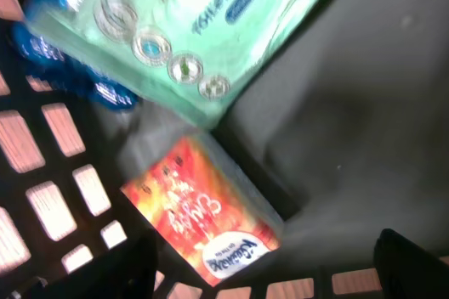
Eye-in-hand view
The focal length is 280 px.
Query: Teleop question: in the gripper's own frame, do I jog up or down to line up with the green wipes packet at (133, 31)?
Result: To aim directly at the green wipes packet at (133, 31), the end effector must shift, in its own frame, up.
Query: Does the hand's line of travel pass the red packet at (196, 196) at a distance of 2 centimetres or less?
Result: No
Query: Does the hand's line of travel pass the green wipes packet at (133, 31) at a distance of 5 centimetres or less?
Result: No
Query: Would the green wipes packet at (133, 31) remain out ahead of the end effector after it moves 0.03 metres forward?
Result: Yes
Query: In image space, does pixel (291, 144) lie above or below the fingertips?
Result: Pixel (291, 144) appears above the fingertips in the frame.
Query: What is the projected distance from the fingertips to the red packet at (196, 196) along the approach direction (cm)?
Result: The along-axis distance from the fingertips to the red packet at (196, 196) works out to 4.8 centimetres.
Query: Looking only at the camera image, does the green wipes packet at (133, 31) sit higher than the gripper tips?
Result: Yes.
